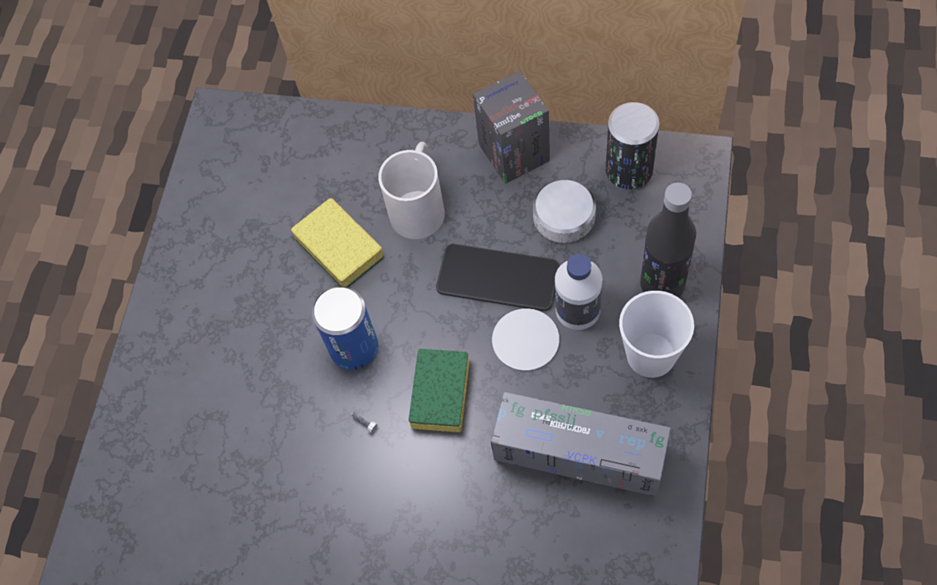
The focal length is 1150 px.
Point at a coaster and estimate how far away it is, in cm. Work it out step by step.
Position in the image: (525, 339)
Opposite edges: (493, 340), (558, 340)
Size in the image = 558 - 493 = 65 px
Real size ≈ 8.6 cm
Depth = focal length × real size / size in the image = 1150 × 8.6 / 65 = 152.2 cm
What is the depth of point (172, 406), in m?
1.504
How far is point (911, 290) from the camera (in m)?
2.459
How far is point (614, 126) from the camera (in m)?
1.497
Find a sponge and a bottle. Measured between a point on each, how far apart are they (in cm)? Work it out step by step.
Sponge: at (337, 243), depth ≈ 155.7 cm
Bottle: at (669, 244), depth ≈ 138.2 cm
Gap across the image ≈ 41.9 cm
Depth gap = 155.7 - 138.2 = 17.5 cm
Total distance = √(gap across the image² + depth gap²) = √(41.9² + 17.5²) = 45.4 cm
